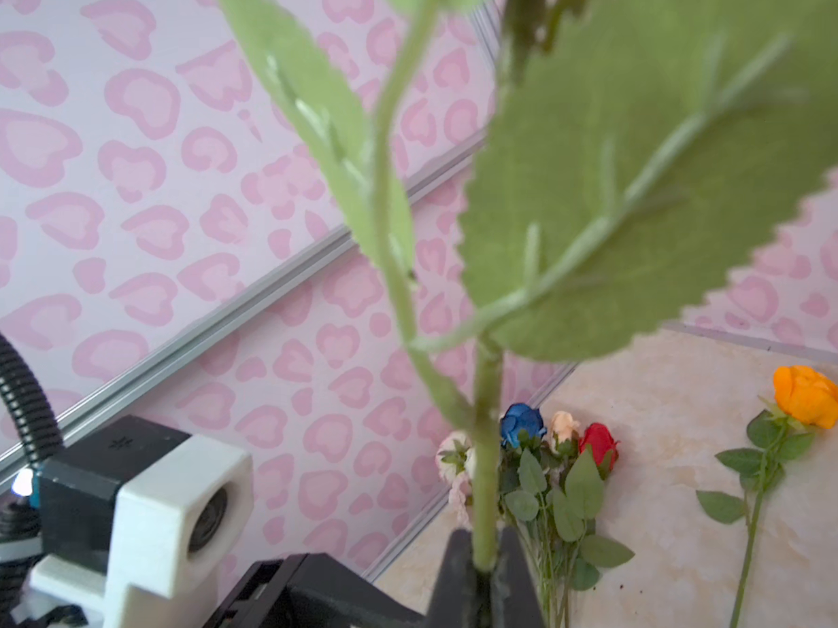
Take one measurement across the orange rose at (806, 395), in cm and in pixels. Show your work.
Actual size ≈ 5.4 cm
Edge pixels: (793, 416), (820, 373)
Apparent size = √((820 − 793)² + (416 − 373)²) = 51 px
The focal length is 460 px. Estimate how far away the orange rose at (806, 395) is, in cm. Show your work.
Depth = focal length × actual size / apparent size = 460 × 5.4 / 51 = 48.7 cm
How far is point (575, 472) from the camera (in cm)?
53.9
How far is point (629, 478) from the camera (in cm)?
57.8
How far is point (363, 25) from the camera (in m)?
0.64
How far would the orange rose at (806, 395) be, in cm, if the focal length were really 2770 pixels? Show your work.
Depth = focal length × actual size / apparent size = 2770 × 5.4 / 51 = 293.3 cm
